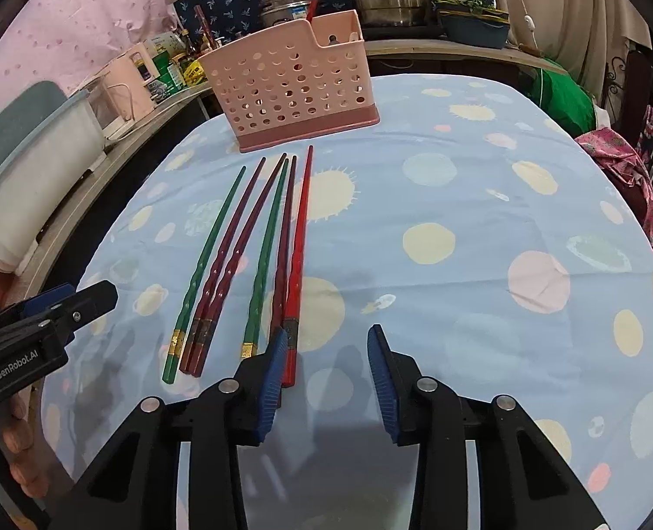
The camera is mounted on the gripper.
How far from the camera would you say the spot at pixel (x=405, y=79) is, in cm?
Depth: 38 cm.
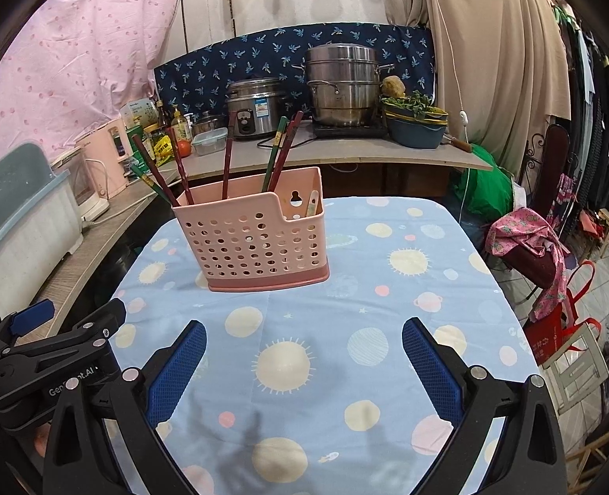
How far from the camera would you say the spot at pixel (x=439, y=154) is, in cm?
Depth: 69 cm.
